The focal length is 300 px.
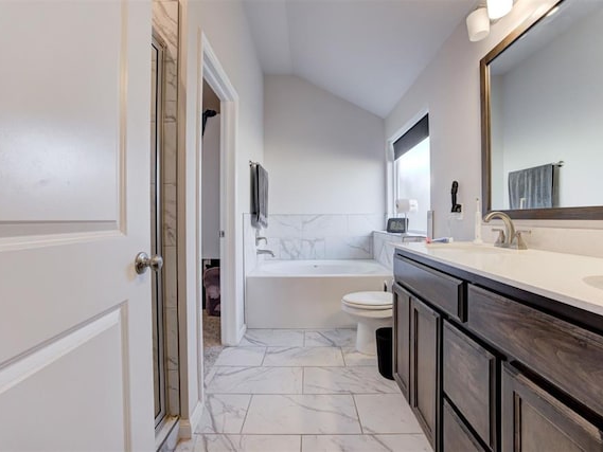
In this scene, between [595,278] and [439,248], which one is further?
[439,248]

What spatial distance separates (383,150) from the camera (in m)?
3.84

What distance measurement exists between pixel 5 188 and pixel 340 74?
332cm

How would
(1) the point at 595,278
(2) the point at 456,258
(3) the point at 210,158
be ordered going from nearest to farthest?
(1) the point at 595,278, (2) the point at 456,258, (3) the point at 210,158

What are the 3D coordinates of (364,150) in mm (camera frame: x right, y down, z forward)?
(787, -952, 3853)

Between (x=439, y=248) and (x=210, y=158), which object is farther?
(x=210, y=158)

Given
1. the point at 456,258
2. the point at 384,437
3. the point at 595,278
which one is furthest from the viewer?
the point at 384,437

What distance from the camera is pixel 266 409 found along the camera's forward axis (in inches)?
66.3

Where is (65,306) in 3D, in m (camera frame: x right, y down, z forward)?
(-0.47, 0.16, 0.60)

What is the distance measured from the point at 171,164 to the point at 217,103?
252cm

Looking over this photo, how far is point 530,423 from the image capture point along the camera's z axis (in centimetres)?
71

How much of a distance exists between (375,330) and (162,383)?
1.48 meters

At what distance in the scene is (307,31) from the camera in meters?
2.76

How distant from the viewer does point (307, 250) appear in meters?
3.81

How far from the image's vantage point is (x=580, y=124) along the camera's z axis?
117 cm

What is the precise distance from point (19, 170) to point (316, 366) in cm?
205

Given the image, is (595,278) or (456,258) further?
(456,258)

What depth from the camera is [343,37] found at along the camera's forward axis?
2612mm

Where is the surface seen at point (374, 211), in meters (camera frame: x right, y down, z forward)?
(0.92, -0.19, 3.85)

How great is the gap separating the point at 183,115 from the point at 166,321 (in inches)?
38.4

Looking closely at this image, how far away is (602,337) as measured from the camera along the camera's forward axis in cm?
55

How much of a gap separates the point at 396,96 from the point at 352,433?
9.82ft

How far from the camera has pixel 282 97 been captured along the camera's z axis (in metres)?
3.83
